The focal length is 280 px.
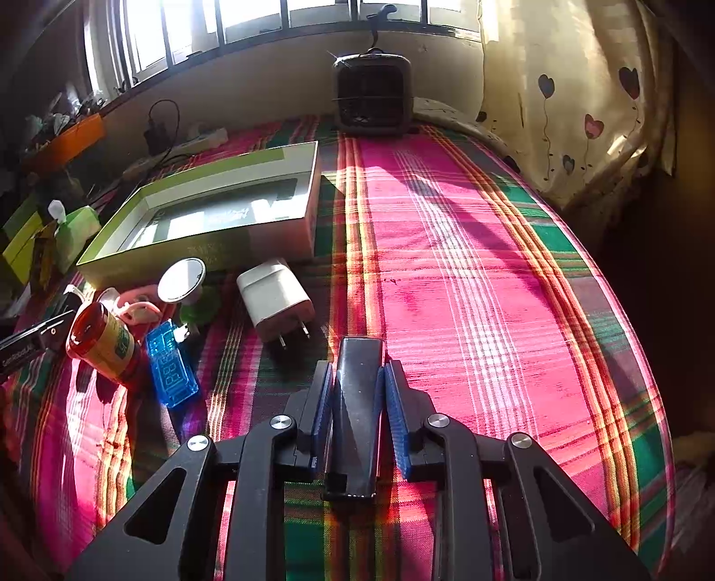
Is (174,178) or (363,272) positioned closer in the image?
(363,272)

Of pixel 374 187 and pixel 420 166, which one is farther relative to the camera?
pixel 420 166

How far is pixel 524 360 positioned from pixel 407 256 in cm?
10.1

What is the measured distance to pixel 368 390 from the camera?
0.107m

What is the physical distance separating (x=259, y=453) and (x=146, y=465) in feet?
0.344

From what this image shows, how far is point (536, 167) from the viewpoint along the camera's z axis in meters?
0.373

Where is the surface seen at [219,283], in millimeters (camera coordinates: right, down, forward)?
(-96, -12, 176)

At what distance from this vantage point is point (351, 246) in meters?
0.189

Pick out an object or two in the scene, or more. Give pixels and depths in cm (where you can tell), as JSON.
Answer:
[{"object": "blue USB meter", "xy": [170, 362], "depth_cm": 12.3}, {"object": "curtain", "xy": [581, 98]}, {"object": "white charger plug", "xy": [275, 304], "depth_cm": 13.6}, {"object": "small dark heater", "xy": [373, 94], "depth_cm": 30.7}, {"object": "red jar", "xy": [101, 342]}]

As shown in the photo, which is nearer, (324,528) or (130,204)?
(324,528)

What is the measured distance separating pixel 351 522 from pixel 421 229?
19.2 centimetres

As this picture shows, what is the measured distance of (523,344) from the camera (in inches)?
5.21

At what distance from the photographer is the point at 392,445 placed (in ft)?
0.352

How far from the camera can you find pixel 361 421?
9.9cm

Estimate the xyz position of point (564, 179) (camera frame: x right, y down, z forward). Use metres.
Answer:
(0.360, -0.208, 0.338)

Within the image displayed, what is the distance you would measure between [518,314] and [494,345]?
0.098 feet

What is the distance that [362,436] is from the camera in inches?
3.73

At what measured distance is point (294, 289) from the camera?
5.60 inches
